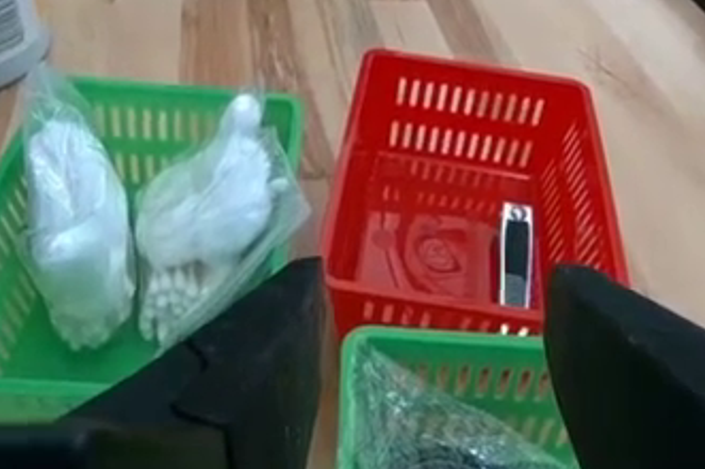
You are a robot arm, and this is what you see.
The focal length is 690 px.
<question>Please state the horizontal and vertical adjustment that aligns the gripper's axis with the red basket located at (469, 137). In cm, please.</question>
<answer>Right 4.2 cm, down 6.0 cm</answer>
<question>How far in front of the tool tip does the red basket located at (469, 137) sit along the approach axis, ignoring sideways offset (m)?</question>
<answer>0.253 m</answer>
